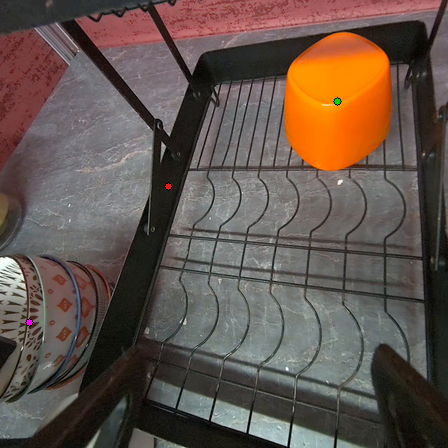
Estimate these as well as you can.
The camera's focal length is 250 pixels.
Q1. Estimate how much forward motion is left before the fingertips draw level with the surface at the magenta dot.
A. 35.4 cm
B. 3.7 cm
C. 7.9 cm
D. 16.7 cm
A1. C

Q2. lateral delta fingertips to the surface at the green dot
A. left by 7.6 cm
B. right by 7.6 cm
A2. B

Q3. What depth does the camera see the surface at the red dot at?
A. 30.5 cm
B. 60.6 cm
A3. A

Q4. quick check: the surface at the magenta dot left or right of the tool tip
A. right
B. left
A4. B

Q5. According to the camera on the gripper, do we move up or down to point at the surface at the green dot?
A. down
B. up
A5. B

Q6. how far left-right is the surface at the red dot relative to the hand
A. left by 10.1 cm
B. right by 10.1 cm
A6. A

